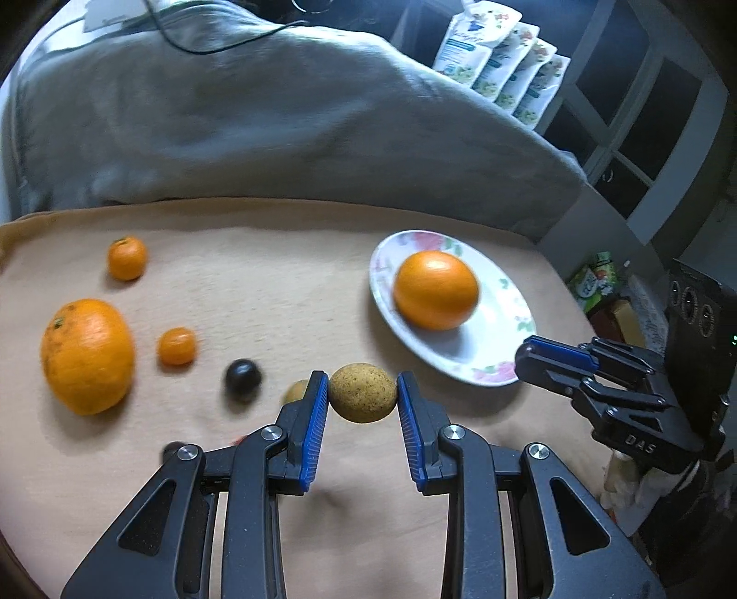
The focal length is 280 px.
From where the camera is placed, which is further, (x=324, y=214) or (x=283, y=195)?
(x=324, y=214)

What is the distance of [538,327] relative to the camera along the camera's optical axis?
31.2 cm

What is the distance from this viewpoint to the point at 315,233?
10.80 inches

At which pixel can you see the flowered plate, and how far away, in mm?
(502, 323), 268 mm

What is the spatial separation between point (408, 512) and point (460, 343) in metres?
0.153

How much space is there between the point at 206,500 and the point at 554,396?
1.045 feet

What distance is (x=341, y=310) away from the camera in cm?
22.9

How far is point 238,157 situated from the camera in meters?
0.201

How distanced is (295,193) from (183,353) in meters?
0.184

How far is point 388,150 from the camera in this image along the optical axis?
25.1 cm

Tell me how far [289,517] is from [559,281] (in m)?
0.527

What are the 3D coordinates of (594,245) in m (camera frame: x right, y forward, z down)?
(0.644, 0.580, -0.170)

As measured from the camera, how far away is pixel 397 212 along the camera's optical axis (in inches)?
12.87

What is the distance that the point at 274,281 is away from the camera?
0.224m

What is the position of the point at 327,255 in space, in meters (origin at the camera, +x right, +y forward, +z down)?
(-0.033, 0.263, -0.048)

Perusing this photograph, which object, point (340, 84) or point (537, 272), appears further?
point (537, 272)

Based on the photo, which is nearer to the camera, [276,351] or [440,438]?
[440,438]

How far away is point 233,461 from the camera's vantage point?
0.207 ft
